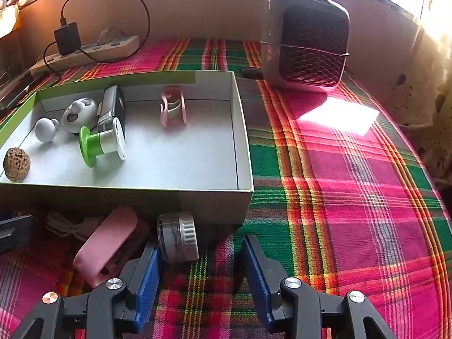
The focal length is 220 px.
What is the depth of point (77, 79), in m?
0.292
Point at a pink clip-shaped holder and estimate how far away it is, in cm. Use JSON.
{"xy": [103, 256], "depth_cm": 10.0}
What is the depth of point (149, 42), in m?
0.402
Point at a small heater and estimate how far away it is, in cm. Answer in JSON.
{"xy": [305, 28], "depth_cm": 17.9}
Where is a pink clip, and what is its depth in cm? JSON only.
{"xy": [173, 98], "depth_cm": 19.9}
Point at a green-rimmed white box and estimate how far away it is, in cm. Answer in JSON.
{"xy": [193, 166], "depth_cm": 16.5}
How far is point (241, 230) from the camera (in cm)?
13.3
